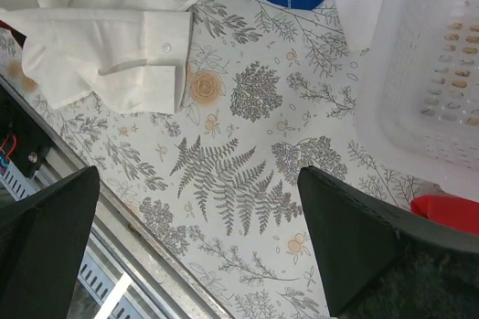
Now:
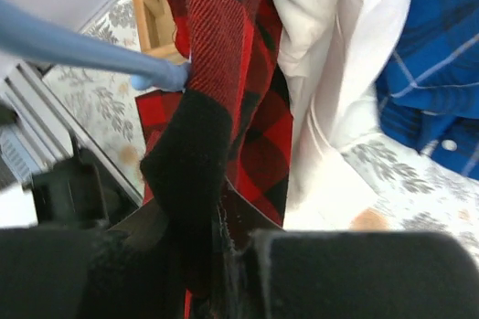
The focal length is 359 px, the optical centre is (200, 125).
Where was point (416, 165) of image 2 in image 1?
[246, 14]
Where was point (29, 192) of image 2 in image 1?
out of view
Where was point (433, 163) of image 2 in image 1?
[262, 5]
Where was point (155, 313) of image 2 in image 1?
on the gripper
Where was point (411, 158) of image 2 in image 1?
[241, 7]
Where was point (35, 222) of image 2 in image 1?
out of view
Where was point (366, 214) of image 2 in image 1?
[201, 76]
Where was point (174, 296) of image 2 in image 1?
on the gripper
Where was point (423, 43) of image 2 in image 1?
out of view
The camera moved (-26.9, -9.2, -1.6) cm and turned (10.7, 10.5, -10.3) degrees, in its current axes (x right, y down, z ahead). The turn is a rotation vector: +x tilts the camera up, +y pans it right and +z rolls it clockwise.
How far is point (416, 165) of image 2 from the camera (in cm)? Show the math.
Same point in image 1: (246, 14)
Lens distortion: small
Without the rotation = (246, 14) rotated by (-10.7, -10.5, 10.3) degrees = (192, 88)
Disparity in x = 192 - 416 = -224 px
Pixels from centre = 192 - 200 = -8 px
Depth = (focal length * move right - pixels from centre * move ahead) / disparity = (359 * (-26.9) - (-8) * (-1.6)) / (-224) = (-9657.1 - 12.8) / (-224) = -9669.9 / (-224) = 43.2 cm
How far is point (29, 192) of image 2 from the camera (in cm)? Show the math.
Same point in image 1: out of view, so can't triangulate
Depth: about 36.7 cm
